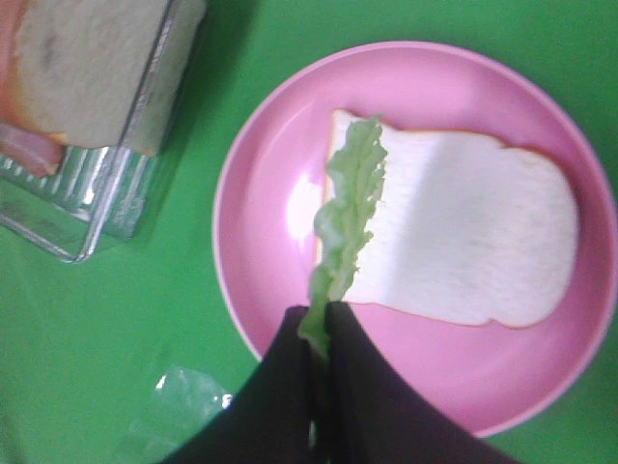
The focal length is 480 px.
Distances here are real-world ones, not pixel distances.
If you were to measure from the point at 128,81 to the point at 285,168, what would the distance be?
9.6 cm

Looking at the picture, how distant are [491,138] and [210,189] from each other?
0.169m

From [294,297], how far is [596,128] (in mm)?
190

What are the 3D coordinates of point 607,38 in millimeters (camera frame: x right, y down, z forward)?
(157, -93, 256)

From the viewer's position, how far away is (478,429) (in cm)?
24.5

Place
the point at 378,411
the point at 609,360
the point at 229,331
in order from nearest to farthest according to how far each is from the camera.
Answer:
the point at 378,411
the point at 609,360
the point at 229,331

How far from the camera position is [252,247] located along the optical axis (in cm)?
29.0

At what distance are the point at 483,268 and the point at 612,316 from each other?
7.9 cm

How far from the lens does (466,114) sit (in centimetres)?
26.2

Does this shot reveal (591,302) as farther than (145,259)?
No

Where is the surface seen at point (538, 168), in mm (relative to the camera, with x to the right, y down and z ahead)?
(113, -23, 241)

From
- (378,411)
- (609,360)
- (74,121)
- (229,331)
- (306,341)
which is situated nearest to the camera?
(378,411)

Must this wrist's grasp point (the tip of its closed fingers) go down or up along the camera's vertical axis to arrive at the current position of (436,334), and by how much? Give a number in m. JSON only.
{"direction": "down", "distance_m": 0.037}

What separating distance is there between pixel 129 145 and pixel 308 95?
104mm

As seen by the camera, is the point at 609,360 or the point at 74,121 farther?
the point at 609,360

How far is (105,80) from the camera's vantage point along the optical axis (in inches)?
9.18

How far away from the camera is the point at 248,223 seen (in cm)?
28.9

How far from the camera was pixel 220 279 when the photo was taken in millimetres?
271

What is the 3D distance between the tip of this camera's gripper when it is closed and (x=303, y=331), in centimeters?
2.0

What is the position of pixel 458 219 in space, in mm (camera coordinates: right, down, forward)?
(77, 2, 248)

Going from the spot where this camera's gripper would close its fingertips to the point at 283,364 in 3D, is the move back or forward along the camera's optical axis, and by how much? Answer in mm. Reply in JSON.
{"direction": "back", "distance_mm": 32}

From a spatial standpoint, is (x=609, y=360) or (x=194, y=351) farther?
(x=194, y=351)

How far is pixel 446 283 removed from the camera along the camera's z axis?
251 mm

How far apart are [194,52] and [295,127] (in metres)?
0.085

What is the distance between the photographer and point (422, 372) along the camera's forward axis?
10.79 inches

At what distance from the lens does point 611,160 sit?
25.7 cm

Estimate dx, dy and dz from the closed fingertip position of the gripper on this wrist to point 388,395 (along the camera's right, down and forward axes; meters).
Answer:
(0.013, -0.002, -0.043)
